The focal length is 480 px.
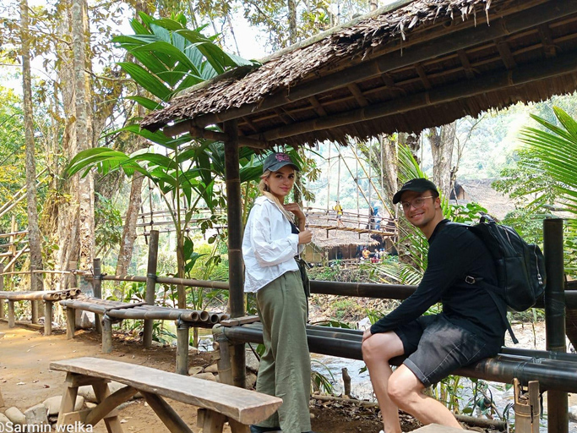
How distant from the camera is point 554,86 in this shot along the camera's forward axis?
2610 mm

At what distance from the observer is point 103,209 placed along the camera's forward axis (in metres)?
8.94

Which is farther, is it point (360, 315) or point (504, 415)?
point (360, 315)

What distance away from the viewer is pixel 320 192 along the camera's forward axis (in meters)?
54.6

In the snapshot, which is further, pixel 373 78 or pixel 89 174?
pixel 89 174

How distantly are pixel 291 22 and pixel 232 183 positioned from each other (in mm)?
3157

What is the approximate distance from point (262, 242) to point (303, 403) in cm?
88

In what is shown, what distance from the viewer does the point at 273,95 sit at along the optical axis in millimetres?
2889

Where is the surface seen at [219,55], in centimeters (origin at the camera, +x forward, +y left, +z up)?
(367, 53, 123)

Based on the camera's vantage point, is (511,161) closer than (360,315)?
No

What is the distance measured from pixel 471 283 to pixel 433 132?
980 cm

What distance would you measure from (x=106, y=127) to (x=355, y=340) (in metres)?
10.4

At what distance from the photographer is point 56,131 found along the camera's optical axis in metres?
11.0

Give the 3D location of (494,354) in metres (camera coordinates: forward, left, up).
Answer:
(2.19, -0.95, -0.63)

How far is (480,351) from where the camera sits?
83.6 inches

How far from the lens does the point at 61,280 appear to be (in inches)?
325

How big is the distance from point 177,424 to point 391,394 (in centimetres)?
108

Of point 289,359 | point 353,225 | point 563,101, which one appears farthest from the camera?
point 563,101

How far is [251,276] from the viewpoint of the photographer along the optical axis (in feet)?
8.64

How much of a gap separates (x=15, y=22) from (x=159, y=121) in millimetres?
5858

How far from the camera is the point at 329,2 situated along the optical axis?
9.29 m

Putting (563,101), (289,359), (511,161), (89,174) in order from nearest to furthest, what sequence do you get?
(289,359)
(89,174)
(563,101)
(511,161)

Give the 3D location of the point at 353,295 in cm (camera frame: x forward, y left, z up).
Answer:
(364, -50, -60)
